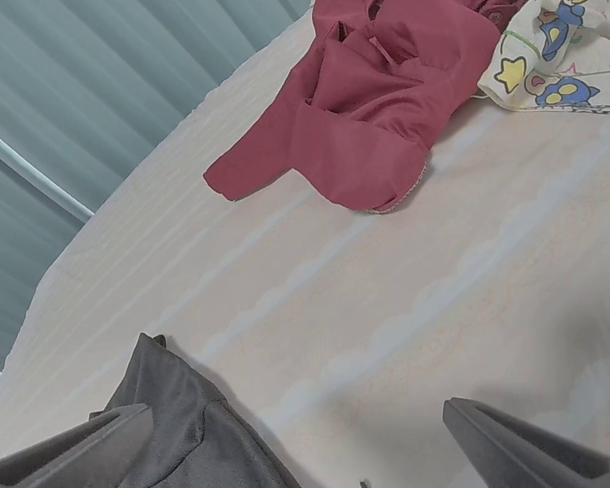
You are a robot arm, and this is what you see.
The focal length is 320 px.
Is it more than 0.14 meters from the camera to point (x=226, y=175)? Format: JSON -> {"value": true}
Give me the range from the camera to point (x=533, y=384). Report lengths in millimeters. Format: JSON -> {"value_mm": 103}
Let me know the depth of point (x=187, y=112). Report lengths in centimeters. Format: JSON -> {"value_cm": 127.4}
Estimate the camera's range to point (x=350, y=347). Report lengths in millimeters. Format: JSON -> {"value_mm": 163}
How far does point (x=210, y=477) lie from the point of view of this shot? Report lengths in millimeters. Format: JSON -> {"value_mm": 150}
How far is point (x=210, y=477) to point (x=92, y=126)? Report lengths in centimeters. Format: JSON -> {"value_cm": 147.0}
